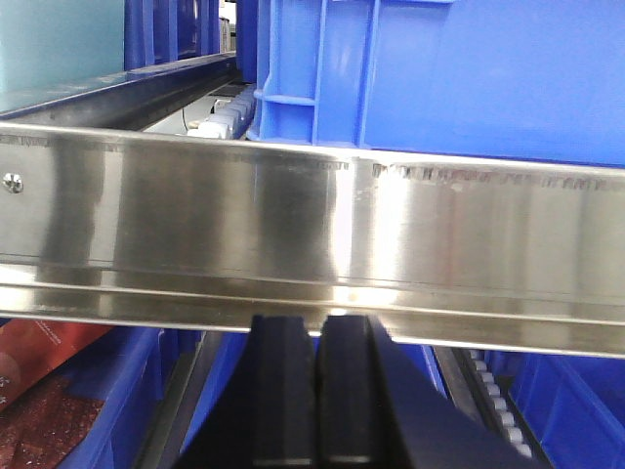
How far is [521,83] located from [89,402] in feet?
2.612

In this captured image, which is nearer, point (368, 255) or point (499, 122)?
point (368, 255)

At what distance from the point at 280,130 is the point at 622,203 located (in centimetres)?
17.8

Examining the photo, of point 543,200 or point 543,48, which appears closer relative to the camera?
point 543,200

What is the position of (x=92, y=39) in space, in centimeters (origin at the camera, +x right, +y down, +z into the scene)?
(-19.8, -16.2, 44.0)

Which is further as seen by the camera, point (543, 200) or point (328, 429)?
point (543, 200)

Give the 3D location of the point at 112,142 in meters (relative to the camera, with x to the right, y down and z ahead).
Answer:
(-0.088, -0.034, 0.215)

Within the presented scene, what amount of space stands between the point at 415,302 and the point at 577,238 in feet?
0.274

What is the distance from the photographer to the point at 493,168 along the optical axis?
225mm

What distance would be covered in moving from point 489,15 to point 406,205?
0.115m

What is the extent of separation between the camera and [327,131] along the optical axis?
278 millimetres

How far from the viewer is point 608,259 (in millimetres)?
240

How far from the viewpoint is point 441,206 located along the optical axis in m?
0.230

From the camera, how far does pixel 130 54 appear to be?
53.3 centimetres

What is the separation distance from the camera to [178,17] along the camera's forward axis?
0.697 metres

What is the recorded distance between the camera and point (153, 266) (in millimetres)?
236

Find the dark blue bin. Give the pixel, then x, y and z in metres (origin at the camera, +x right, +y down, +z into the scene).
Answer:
[459,69], at (0.081, -0.082, 0.267)

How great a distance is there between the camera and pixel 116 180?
0.220 metres

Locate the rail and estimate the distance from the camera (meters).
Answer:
(292, 224), 0.230 meters
